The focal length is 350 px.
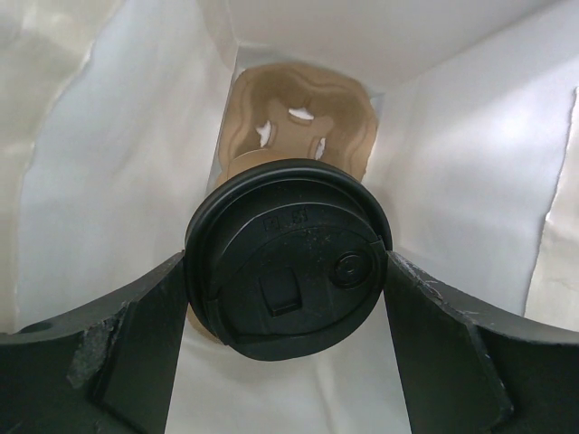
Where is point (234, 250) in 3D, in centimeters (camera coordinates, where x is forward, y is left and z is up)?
(12.0, 1.9, -1.2)

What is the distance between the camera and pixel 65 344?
65mm

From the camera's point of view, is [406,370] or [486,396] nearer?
[486,396]

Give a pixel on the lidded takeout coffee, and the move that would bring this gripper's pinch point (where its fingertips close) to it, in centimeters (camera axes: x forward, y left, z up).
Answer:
(289,258), offset (-2.5, -0.1, 0.2)

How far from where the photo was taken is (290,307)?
0.13 m

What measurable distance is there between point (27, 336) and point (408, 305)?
104 millimetres

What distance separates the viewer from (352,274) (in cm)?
13.2

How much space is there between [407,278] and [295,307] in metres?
0.04

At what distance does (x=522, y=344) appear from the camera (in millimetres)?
60

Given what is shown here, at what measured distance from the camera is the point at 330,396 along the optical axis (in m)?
0.30

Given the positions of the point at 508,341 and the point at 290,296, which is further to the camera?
the point at 290,296

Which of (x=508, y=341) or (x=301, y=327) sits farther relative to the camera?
(x=301, y=327)

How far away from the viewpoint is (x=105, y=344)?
7.8 cm

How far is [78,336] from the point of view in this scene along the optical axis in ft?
0.23

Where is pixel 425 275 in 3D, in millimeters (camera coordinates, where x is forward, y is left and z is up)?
(117, -44, -20)

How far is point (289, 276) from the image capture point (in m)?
0.13

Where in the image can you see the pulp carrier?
[298, 100]

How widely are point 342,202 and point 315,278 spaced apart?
0.096ft
